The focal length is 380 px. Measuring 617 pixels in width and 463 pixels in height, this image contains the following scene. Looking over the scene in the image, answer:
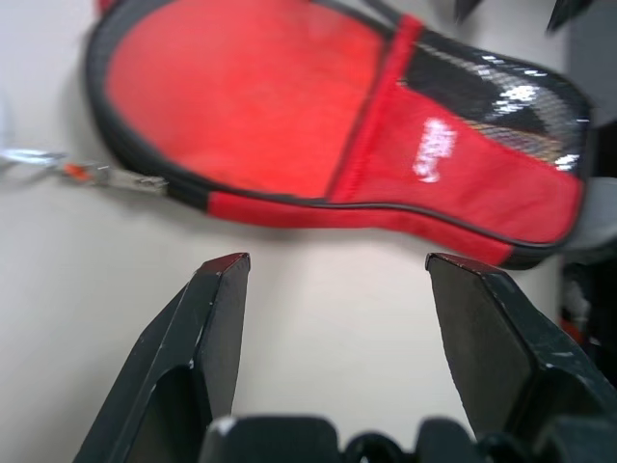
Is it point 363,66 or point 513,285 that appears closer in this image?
point 513,285

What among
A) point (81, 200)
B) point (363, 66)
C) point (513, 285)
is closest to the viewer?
point (513, 285)

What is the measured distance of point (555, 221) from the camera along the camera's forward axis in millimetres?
188

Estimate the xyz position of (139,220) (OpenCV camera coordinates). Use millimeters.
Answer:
(-75, -6, 170)

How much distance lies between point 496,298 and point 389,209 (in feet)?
0.372

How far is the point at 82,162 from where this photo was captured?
0.174 m

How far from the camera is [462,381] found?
0.082 metres

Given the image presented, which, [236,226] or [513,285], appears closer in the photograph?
[513,285]

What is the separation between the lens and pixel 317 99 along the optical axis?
0.207 meters

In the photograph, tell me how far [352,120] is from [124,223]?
12.3 cm

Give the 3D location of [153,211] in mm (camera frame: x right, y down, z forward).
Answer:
(-70, -10, 172)

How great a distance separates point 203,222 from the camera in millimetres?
176

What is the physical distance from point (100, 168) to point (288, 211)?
3.47 inches

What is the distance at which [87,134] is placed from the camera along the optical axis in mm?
179

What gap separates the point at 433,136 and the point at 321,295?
10.1 centimetres

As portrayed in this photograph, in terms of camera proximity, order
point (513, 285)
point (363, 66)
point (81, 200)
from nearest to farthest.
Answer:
point (513, 285), point (81, 200), point (363, 66)

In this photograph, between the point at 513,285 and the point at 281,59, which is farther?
the point at 281,59

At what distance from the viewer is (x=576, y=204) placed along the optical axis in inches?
7.58

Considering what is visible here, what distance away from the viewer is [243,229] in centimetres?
18.0

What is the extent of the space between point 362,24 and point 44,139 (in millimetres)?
185

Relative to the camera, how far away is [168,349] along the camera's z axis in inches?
2.48

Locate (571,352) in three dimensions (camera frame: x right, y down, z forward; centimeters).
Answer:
(4.2, 1.9, 6.1)

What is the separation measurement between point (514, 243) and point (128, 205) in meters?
0.181
